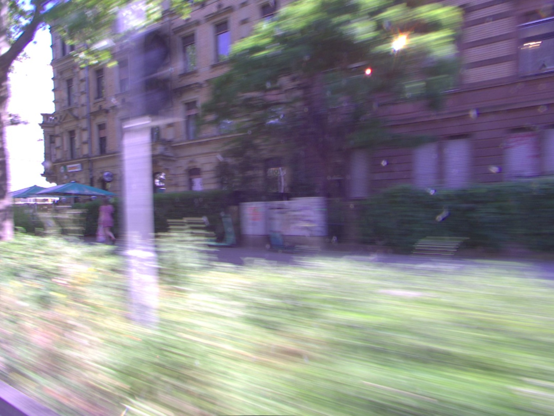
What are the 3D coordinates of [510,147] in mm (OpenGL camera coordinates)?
(8561, 2125, -13102)

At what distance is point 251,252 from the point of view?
10.1 metres

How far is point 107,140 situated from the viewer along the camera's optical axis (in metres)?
26.8

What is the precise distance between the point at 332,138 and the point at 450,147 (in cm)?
614

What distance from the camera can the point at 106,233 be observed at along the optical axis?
12.6m

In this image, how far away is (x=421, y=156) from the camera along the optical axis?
1446cm

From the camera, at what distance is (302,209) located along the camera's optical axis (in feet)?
32.0

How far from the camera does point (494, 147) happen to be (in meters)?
13.1

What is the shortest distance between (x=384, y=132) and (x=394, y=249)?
2.88 metres

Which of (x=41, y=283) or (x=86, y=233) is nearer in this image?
(x=41, y=283)

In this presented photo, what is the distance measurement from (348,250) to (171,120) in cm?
725

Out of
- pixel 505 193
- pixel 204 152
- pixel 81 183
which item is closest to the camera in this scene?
pixel 505 193

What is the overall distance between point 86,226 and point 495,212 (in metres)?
15.4

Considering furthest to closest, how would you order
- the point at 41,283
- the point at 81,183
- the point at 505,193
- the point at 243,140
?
1. the point at 81,183
2. the point at 243,140
3. the point at 505,193
4. the point at 41,283

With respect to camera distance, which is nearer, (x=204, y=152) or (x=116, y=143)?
(x=204, y=152)

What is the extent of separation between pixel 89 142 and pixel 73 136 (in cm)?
252

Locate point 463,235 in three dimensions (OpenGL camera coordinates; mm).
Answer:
(4386, -642, -8320)

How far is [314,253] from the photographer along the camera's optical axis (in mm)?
9481

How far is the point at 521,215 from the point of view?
7.68 metres

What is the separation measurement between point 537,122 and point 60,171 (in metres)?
29.8

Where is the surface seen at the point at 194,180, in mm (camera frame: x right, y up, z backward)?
(-5054, 1598, -20509)

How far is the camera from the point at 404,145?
9342 millimetres

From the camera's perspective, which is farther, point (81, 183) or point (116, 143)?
point (116, 143)
